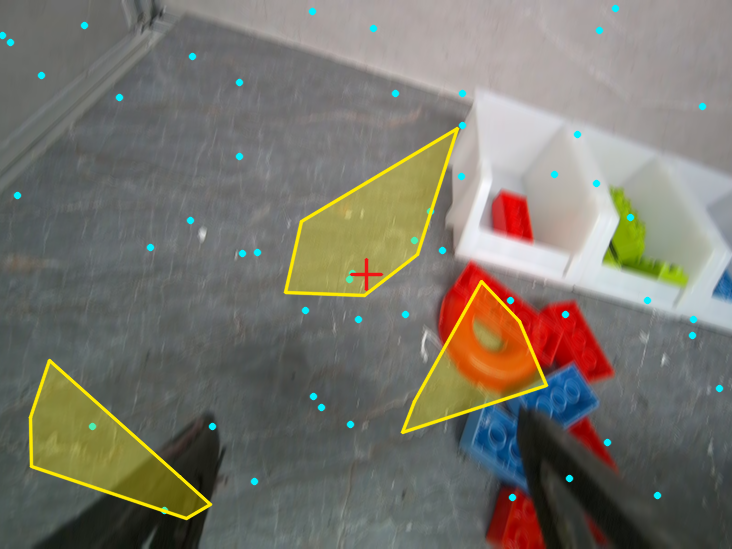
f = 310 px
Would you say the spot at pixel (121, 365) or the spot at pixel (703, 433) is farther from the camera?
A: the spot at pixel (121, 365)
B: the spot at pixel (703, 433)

B

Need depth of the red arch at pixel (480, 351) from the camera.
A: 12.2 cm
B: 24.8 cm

B

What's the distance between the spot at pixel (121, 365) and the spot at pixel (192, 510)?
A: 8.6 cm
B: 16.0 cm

B

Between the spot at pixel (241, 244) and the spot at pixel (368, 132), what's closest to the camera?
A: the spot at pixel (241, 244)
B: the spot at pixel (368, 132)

A

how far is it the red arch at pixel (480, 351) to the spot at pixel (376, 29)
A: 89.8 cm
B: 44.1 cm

B

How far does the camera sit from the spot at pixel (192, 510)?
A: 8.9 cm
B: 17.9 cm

A

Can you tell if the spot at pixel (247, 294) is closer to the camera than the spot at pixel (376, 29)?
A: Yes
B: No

A

